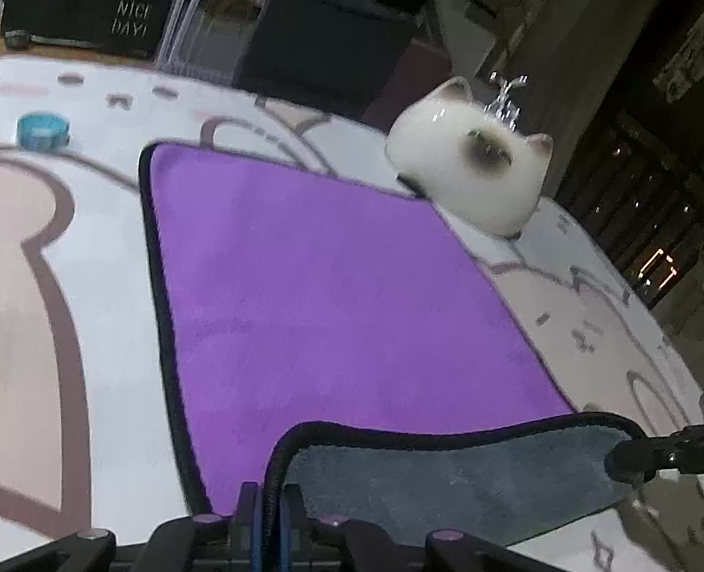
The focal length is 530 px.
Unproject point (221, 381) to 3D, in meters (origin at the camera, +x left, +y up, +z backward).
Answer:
(0.058, -0.042, -0.227)

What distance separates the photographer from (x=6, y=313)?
19.8 cm

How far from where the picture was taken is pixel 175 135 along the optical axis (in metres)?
0.388

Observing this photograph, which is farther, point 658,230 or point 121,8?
point 658,230

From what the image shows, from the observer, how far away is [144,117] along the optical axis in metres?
0.390

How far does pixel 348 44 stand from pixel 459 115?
75.8 centimetres

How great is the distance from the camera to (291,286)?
11.96 inches

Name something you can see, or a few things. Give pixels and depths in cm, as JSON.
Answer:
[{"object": "blue tape roll", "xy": [41, 130], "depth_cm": 30.2}, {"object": "white ceramic cat", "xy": [471, 170], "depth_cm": 51.2}, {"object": "purple towel", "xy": [310, 297], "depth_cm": 30.4}]

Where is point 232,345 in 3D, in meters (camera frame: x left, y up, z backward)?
(0.057, -0.028, -0.247)

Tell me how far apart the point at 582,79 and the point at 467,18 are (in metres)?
1.116

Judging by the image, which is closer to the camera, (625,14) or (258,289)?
(258,289)

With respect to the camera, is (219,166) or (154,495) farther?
(219,166)

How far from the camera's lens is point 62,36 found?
1599 millimetres

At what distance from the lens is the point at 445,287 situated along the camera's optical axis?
40.2 centimetres

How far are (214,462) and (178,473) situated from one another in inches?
0.60

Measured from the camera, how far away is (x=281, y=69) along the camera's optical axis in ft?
3.712

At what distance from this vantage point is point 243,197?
1.160 ft

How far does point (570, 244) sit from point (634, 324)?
0.146 meters
